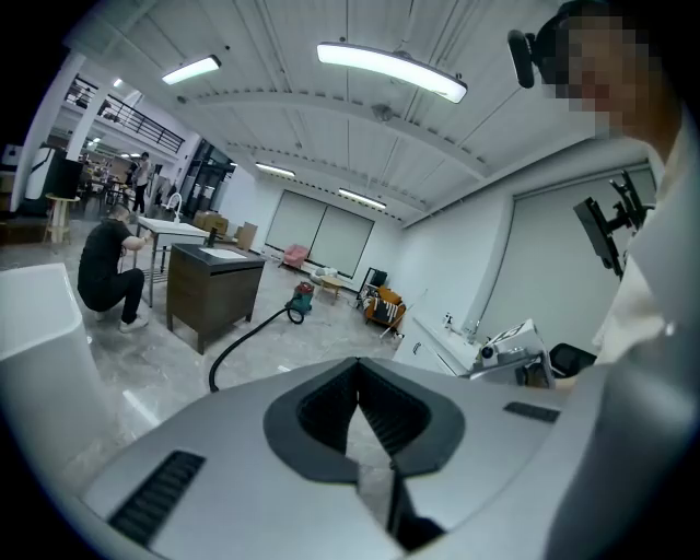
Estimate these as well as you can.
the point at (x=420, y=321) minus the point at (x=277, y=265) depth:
-12 ft.
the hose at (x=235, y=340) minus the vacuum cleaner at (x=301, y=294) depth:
-4 ft.
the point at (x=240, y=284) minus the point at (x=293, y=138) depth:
-4 ft.
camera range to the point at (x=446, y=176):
7 ft.
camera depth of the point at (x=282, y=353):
5 ft.
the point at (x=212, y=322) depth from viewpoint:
3 ft.
